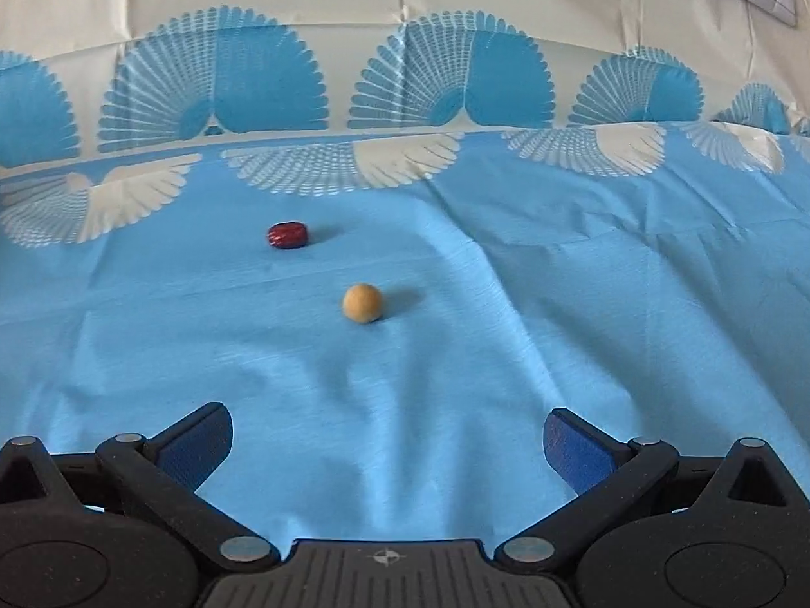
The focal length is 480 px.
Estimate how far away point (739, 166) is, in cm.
52.9
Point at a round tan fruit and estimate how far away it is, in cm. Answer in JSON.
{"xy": [364, 303], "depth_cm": 31.0}
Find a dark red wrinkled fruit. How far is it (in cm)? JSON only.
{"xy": [287, 236], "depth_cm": 37.1}
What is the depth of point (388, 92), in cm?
52.8
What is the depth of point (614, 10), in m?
0.524
